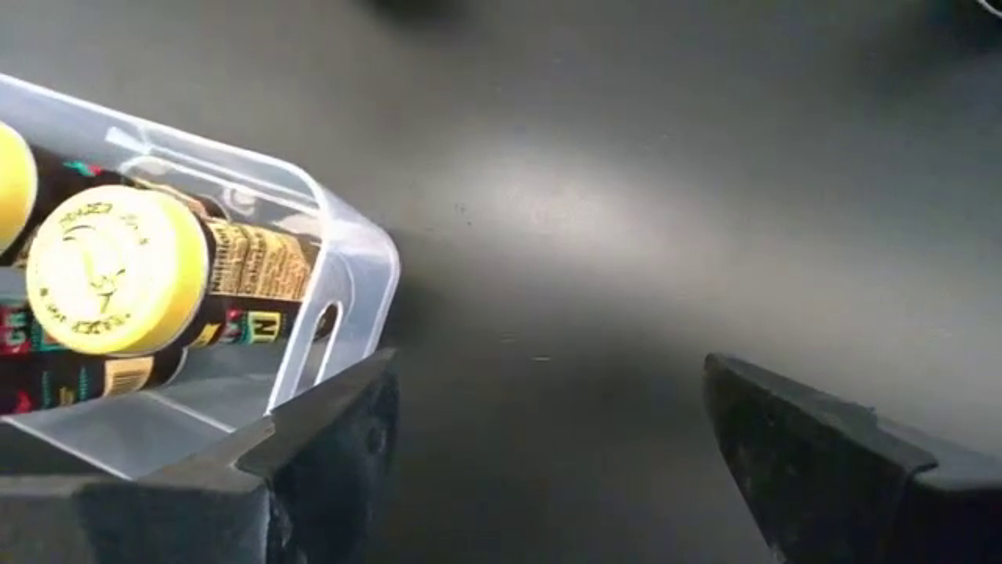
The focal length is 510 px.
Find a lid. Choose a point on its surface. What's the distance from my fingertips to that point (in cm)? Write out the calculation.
Where the fingertips would meet: pixel (557, 371), depth ≈ 10.9 cm
Lid: pixel (119, 253), depth ≈ 14.1 cm
Ahead = object depth − fingertip depth = 14.1 − 10.9 = 3.2 cm
Right of the fingertips ≈ -12.0 cm
Down from the fingertips ≈ -2.8 cm
Straight-line distance = √(ahead² + right² + down²) = √(3.2² + (-12.0)² + (-2.8)²) = 12.7 cm
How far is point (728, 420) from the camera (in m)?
0.100
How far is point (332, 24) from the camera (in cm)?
26.5
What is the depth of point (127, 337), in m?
0.141
